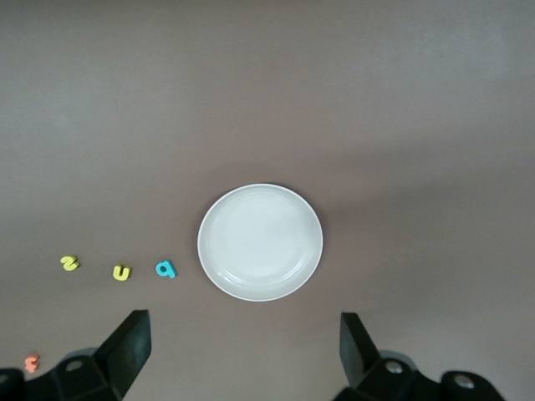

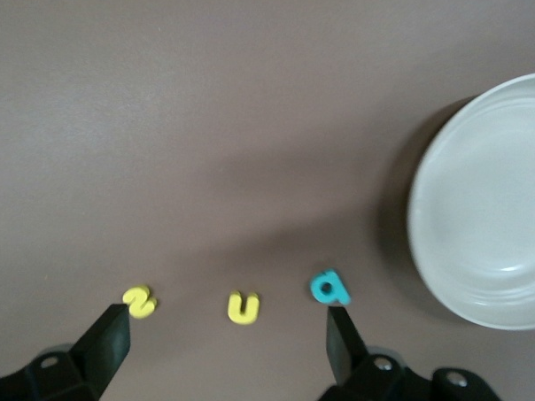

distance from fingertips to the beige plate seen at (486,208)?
My estimate: 23.4 cm.
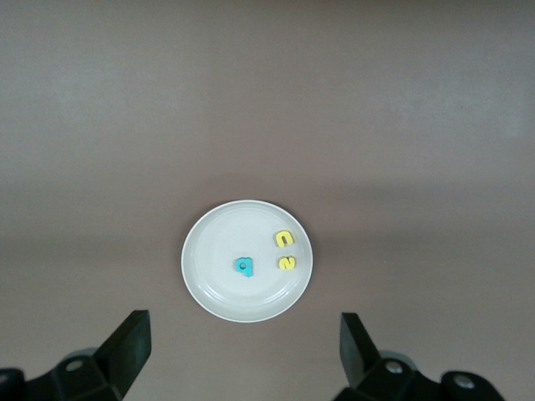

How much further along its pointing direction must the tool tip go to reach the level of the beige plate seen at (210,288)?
It's 33.8 cm.
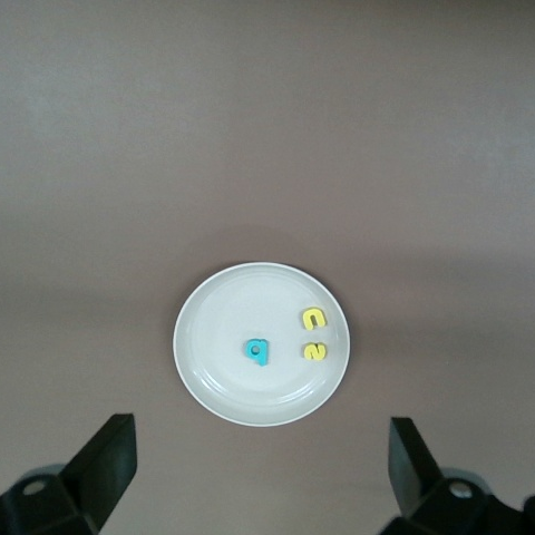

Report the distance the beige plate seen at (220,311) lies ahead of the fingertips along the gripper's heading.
Approximately 33.2 cm.
